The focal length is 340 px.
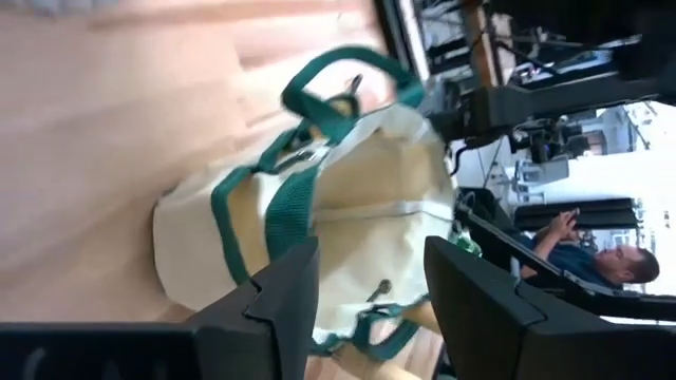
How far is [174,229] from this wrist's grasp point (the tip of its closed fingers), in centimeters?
14.9

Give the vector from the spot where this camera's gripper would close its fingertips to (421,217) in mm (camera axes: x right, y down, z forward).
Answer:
(58, 2, 176)

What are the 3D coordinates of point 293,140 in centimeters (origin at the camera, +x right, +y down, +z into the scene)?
(-2.8, -3.1, 20.5)

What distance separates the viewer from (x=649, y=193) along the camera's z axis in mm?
3577

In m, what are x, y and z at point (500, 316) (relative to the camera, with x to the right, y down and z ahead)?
(0.029, 0.023, 0.062)

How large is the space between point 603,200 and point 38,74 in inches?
188.70

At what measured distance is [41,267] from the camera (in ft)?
0.593

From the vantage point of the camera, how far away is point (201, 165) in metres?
0.266

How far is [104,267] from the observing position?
0.205m

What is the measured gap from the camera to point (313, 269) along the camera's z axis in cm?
8.7

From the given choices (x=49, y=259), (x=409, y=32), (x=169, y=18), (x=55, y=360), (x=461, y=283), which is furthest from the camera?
(x=409, y=32)

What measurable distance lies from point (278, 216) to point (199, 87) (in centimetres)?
17.1

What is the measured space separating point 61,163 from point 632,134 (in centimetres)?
476.6

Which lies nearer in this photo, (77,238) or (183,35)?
(77,238)

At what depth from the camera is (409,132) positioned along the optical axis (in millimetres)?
279

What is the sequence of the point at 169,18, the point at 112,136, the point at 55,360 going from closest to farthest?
the point at 55,360
the point at 112,136
the point at 169,18

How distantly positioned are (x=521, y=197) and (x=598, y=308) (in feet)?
13.128

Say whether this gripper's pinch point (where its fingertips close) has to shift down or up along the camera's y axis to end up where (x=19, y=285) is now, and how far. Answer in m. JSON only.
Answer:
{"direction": "down", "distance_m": 0.028}

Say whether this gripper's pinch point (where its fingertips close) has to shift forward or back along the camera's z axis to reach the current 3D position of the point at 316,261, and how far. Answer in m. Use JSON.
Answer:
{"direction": "back", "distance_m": 0.018}

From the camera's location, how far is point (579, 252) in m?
2.022

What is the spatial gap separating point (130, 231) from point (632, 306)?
2.478 ft

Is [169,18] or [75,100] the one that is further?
[169,18]

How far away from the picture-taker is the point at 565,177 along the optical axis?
3996 millimetres

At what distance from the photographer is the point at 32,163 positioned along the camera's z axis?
7.17 inches

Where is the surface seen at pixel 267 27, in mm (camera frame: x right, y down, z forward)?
(-74, -167, 345)

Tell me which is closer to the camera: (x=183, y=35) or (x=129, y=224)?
(x=129, y=224)

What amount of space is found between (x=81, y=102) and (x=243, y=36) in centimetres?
15.9
